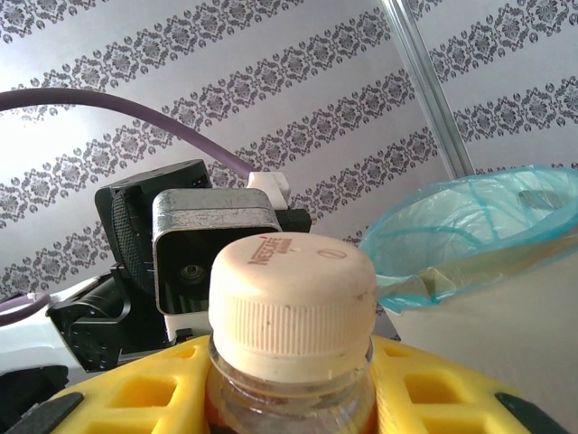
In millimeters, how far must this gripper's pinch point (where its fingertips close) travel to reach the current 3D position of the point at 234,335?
37

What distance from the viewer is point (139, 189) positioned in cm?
18.8

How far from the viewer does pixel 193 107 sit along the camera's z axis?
0.681m

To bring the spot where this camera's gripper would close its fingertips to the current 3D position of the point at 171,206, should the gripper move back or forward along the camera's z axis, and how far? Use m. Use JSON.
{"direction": "forward", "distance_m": 0.027}

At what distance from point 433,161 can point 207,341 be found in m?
0.809

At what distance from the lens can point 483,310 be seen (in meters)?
0.327

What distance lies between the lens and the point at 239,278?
62 mm

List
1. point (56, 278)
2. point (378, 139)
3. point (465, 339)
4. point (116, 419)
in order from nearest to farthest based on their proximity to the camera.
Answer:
point (116, 419), point (465, 339), point (56, 278), point (378, 139)

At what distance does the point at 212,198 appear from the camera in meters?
0.124

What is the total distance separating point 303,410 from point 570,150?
2.241ft

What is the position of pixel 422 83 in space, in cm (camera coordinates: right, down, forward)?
(28.3, -29.2, 75.3)

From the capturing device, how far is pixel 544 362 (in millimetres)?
341

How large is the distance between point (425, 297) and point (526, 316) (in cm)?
9.1

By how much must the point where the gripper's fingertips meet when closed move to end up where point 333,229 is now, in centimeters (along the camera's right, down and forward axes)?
(9.5, -1.7, 67.6)

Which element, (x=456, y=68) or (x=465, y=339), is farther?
(x=456, y=68)

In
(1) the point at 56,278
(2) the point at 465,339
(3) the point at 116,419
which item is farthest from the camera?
(1) the point at 56,278

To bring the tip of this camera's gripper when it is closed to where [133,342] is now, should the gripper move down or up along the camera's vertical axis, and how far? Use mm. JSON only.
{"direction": "down", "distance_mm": 41}

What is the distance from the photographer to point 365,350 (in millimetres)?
67

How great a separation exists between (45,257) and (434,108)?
83.7 centimetres

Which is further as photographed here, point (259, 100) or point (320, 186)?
point (320, 186)

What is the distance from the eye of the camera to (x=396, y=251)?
536mm

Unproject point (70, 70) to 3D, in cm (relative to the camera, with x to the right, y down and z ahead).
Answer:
(-39.2, -26.8, 63.0)

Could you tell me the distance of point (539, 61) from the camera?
53.5 centimetres

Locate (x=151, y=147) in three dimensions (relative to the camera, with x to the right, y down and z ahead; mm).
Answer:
(-262, -139, 673)

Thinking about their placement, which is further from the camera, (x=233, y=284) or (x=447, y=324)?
(x=447, y=324)

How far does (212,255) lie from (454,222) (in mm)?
518

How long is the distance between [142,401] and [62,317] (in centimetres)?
22.0
